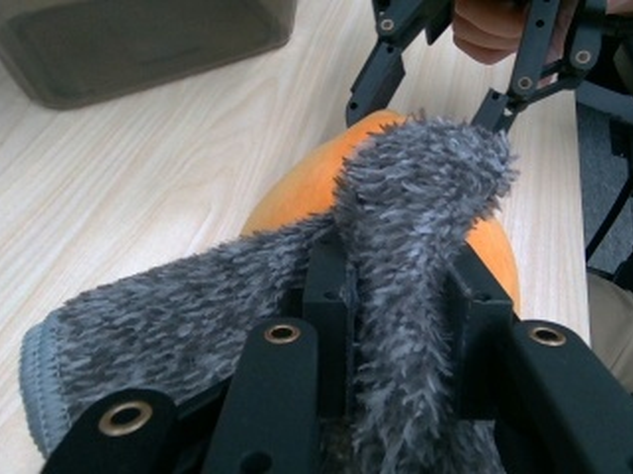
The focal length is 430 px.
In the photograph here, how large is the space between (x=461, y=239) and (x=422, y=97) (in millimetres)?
266

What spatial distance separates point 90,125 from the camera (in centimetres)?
28.9

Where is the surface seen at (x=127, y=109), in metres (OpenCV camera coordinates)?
(-0.126, -0.086, 0.299)

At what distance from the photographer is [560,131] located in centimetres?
32.2

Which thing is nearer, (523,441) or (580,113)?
(523,441)

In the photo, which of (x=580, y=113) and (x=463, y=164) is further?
(x=580, y=113)

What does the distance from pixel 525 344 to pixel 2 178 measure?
29.4cm

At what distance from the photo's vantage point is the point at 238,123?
0.982 feet

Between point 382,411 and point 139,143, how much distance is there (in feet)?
0.85

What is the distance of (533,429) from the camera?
0.06 m

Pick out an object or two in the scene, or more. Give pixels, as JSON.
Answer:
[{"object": "pumpkin", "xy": [297, 194]}]

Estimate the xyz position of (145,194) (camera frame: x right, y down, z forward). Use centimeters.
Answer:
(-10.0, -2.5, 26.2)

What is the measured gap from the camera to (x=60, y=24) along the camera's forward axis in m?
0.25

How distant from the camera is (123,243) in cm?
24.3

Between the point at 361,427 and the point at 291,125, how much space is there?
254mm

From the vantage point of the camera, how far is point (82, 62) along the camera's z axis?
271 millimetres

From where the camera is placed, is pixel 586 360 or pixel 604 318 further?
pixel 604 318

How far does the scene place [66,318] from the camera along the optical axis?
0.10m
